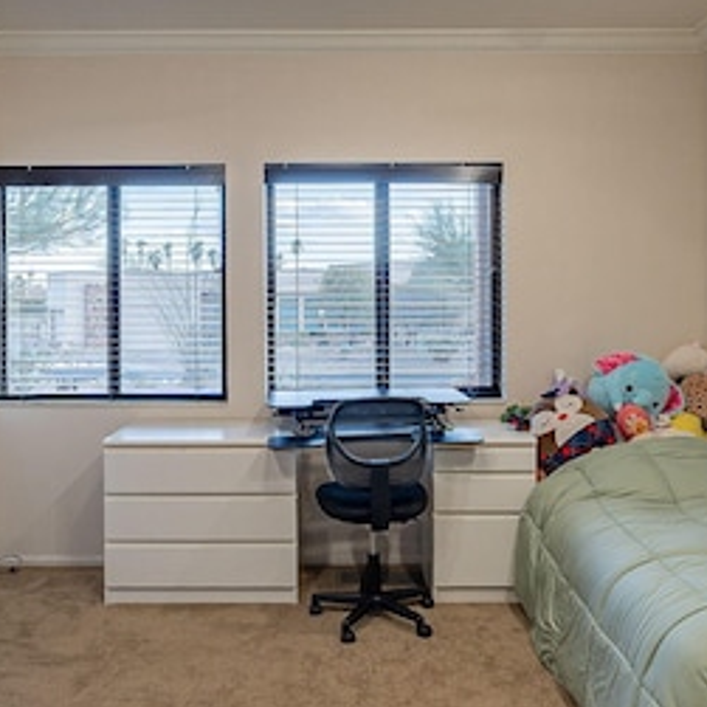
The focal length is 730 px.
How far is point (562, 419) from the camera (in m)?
3.512
